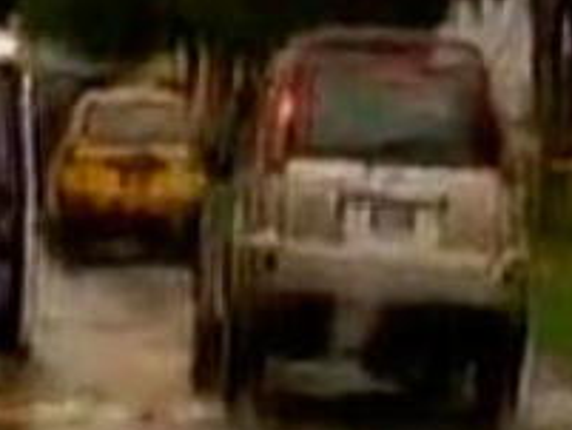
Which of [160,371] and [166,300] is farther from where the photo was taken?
[166,300]

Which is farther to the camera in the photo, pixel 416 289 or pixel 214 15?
pixel 214 15

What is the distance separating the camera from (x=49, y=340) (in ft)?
127

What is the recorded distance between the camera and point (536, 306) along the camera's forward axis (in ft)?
134

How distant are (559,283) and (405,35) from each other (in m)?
13.7

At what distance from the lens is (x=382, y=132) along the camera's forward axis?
103ft

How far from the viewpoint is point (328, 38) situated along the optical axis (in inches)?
1259

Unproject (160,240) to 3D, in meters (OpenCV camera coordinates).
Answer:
(-1.35, 0.28, 57.10)

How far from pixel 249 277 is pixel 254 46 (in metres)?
39.1

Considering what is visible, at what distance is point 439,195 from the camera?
30782 millimetres

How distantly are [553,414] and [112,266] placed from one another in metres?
24.1

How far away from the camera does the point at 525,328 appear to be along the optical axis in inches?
1242

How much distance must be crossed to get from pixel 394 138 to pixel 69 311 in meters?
12.9

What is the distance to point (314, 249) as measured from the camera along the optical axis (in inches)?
1216

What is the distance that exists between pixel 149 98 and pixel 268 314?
28.0 meters

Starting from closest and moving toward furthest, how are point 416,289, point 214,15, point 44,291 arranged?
point 416,289
point 44,291
point 214,15

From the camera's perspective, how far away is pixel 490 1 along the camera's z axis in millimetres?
67026

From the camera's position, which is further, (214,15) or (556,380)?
(214,15)

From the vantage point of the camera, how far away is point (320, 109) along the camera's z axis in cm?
3137

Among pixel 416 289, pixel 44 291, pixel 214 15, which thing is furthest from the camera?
pixel 214 15

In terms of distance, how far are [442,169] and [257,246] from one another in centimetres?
119

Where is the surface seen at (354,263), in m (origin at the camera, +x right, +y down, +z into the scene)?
(0.40, 0.28, 30.75)

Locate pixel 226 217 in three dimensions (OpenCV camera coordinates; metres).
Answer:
(-0.38, 0.02, 33.38)
